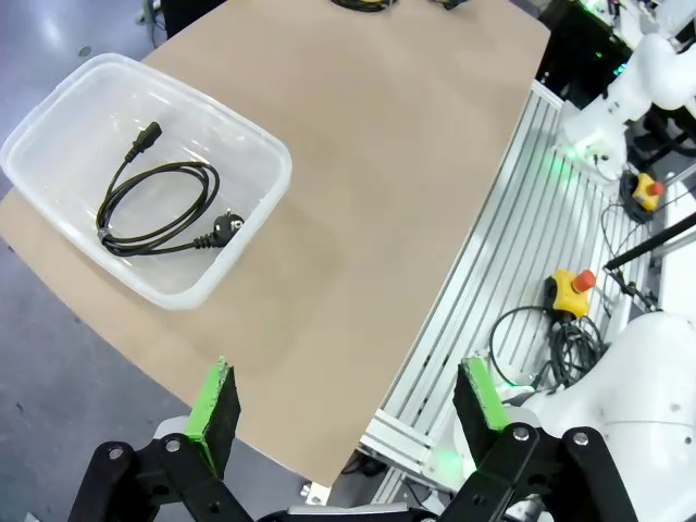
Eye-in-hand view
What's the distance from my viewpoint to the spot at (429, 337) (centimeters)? 65.5cm
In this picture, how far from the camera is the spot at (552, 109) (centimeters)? 95.1cm
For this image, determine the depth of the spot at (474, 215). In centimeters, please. 57.4cm
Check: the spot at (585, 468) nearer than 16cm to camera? Yes
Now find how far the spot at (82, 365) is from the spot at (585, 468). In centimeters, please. 147.9cm
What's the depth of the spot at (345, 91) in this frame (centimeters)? 59.4cm
